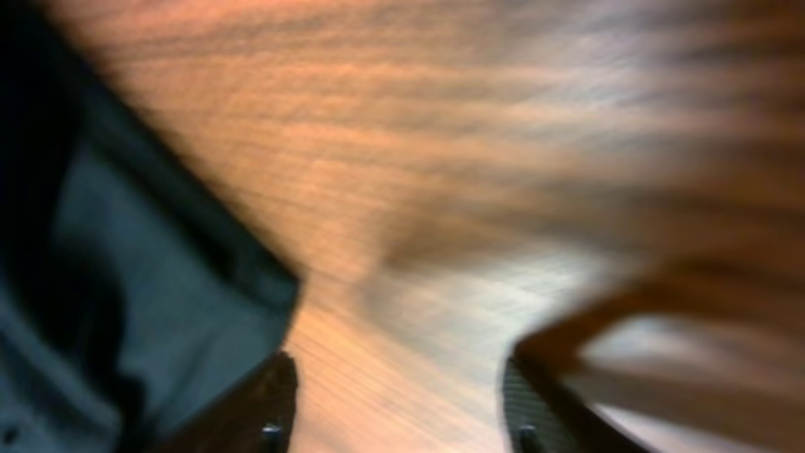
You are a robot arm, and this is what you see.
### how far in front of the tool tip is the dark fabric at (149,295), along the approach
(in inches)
2.8 inches.

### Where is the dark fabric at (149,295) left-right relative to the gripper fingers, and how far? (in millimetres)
Left 106 millimetres.

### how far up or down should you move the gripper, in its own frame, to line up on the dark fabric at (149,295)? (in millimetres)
Down 27 millimetres.

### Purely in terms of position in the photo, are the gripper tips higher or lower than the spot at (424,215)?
Lower.

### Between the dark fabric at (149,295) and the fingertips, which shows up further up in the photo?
The dark fabric at (149,295).

